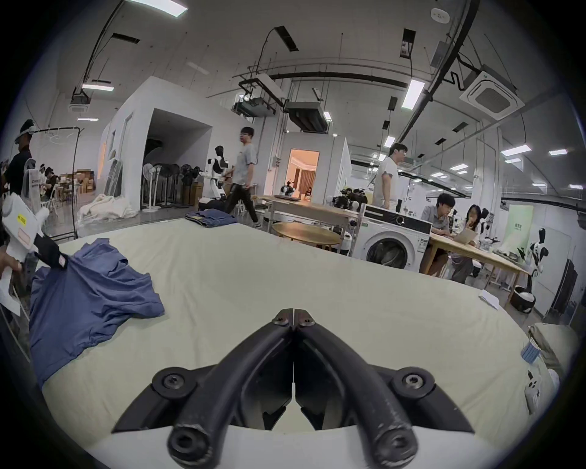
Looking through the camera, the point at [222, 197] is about 351 cm away.
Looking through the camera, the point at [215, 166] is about 326 cm away.
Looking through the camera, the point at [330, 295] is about 48 cm away.
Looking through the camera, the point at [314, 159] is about 629 cm away.
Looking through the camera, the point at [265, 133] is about 553 cm away.
